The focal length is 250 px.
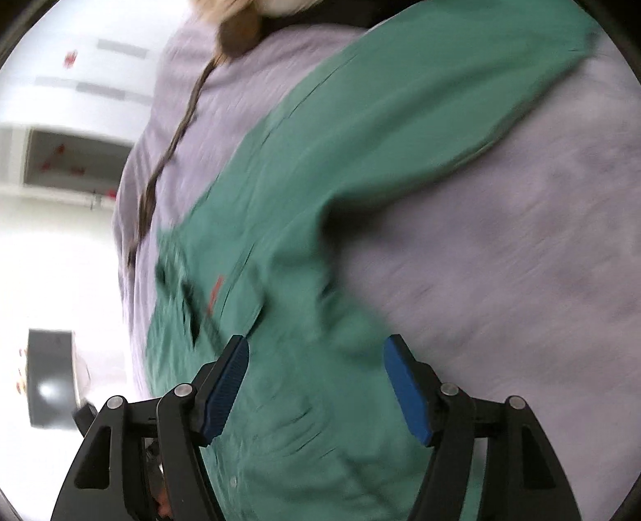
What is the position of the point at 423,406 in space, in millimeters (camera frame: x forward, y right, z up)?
(63, 32, -44)

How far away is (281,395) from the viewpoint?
6.85 inches

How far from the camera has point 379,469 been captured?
11.1 cm

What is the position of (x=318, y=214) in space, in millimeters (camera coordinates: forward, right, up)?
(155, -1, 29)

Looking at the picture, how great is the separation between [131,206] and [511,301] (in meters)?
0.943

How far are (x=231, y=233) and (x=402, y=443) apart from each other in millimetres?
242

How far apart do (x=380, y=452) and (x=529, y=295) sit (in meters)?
0.118

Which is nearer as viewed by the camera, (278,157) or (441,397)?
(441,397)

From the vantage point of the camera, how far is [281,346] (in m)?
0.184

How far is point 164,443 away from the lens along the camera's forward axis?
4.3cm

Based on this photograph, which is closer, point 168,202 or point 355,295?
point 355,295

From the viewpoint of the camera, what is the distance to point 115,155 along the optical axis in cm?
149.8

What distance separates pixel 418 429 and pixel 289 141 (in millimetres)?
229

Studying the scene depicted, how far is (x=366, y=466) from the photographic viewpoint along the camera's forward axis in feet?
0.380

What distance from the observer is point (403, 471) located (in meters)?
0.101

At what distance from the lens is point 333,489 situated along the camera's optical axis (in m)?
0.121

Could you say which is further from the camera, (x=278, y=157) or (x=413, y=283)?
(x=278, y=157)
